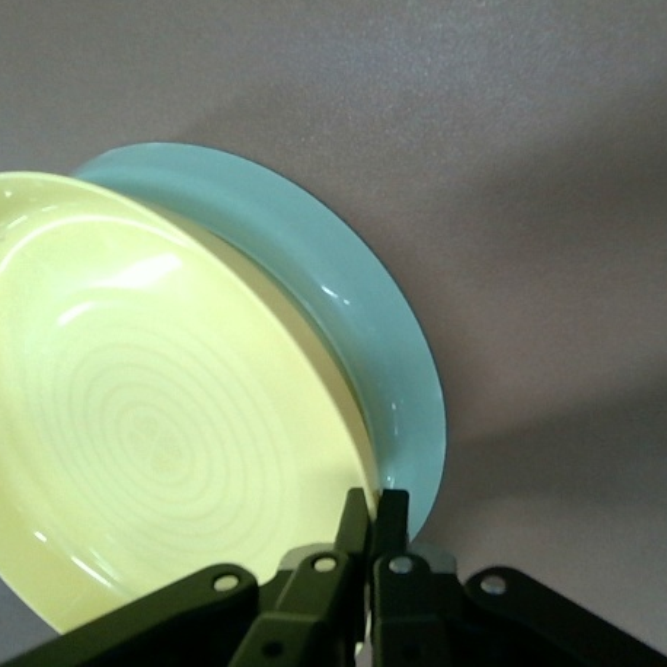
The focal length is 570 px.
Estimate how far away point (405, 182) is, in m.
0.16
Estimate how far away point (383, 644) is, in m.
0.09
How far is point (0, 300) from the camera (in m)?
0.19
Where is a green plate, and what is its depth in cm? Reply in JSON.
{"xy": [372, 332], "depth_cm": 17.2}
